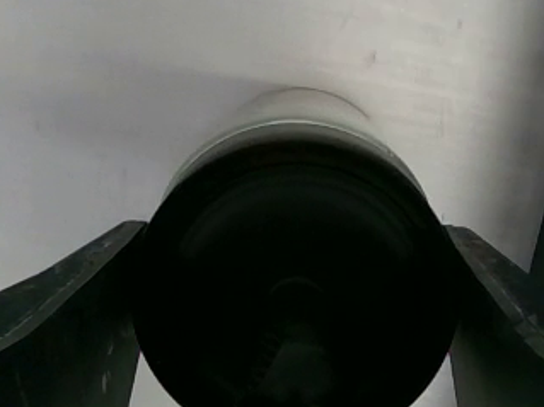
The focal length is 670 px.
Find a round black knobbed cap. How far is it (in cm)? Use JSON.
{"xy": [292, 307], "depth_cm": 11.0}
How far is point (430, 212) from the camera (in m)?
0.124
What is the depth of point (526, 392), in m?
0.085
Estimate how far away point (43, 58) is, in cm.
22.3
